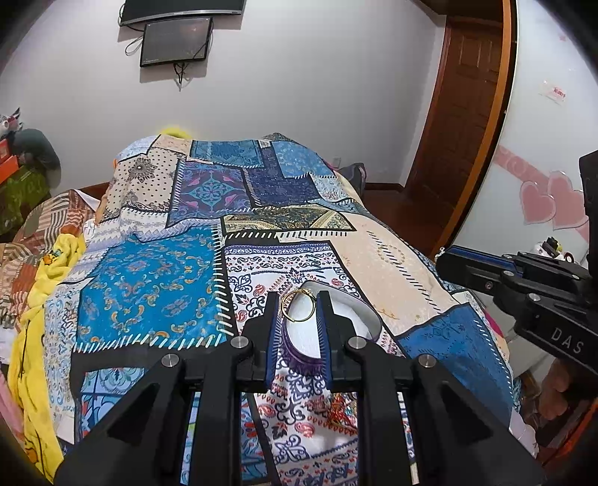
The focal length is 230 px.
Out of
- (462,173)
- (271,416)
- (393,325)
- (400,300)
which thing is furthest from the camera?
(462,173)

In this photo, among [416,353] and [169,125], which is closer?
[416,353]

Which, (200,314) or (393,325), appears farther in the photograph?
(393,325)

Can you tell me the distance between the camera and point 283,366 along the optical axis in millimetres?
193

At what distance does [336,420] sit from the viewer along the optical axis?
0.152 m

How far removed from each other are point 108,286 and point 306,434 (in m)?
0.282

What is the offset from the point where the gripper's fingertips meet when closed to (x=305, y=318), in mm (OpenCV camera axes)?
(6, 43, 93)

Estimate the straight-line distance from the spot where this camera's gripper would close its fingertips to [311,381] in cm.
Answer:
10.8

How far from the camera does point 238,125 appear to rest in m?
1.300

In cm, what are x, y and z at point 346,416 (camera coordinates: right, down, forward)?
(4.1, 15.4, 15.6)

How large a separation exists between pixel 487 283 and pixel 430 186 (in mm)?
2089

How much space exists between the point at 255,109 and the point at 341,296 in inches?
55.37

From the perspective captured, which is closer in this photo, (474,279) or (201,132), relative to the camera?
(474,279)

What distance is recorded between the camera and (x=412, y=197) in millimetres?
2055

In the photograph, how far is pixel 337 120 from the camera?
1.540m

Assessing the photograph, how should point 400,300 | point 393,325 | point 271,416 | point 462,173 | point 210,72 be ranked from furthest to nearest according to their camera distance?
point 462,173 → point 210,72 → point 400,300 → point 393,325 → point 271,416

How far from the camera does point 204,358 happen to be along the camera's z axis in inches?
2.71

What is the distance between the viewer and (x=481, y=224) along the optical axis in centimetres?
91.8

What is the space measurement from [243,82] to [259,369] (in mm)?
1500

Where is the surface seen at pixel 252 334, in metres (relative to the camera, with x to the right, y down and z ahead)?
(-0.019, 0.037, 0.085)

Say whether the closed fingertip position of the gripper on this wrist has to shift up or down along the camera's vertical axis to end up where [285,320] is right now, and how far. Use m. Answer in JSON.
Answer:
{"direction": "down", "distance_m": 0.040}

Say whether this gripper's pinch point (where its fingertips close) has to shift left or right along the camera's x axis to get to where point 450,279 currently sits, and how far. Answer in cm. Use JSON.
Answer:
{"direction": "right", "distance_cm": 9.1}

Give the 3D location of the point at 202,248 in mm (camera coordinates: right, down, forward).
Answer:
(-151, 11, 334)

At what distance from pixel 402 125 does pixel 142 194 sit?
208.8 centimetres

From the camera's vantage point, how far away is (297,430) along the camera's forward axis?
0.473ft

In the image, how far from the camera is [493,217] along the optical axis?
84.0 centimetres

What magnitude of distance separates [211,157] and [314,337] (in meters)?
0.683
